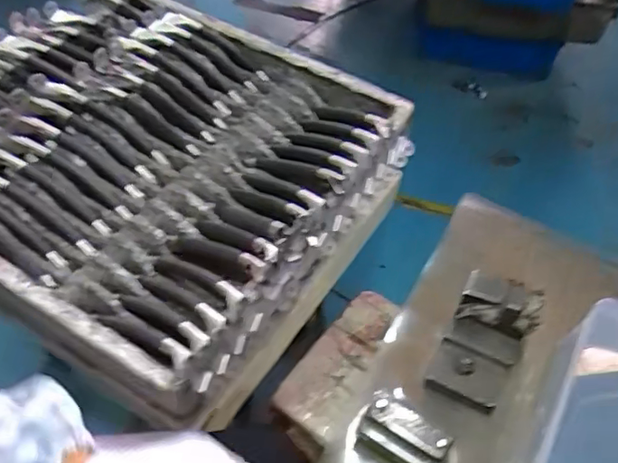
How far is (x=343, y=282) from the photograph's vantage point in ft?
5.162

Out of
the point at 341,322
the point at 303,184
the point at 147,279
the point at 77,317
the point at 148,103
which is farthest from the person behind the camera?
the point at 341,322

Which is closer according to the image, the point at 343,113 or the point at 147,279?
the point at 147,279

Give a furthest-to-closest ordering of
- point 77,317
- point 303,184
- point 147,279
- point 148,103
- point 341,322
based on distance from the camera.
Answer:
point 341,322
point 148,103
point 303,184
point 147,279
point 77,317

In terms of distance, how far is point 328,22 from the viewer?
2.221m

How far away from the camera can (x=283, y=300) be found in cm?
64.9

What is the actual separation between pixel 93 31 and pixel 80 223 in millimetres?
349

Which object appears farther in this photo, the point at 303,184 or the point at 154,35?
the point at 154,35

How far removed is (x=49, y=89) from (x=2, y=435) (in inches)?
22.81

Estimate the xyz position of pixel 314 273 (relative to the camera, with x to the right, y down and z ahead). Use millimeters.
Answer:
(9, 64, 868)

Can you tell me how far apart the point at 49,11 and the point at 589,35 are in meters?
1.771

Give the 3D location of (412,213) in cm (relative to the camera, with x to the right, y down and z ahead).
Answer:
(29.9, -5.0, 166.6)

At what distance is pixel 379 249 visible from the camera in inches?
63.34

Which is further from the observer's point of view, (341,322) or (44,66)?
(341,322)

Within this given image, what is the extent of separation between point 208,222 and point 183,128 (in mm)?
190

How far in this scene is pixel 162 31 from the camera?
0.918 m

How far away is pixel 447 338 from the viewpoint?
512mm

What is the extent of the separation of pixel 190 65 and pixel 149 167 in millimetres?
191

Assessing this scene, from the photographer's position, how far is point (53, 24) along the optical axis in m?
0.893

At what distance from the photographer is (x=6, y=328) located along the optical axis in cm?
88.8

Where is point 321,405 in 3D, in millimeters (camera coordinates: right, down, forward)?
(20, 281, 905)

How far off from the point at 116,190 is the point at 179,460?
1.685ft

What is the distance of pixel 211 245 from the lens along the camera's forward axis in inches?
27.48
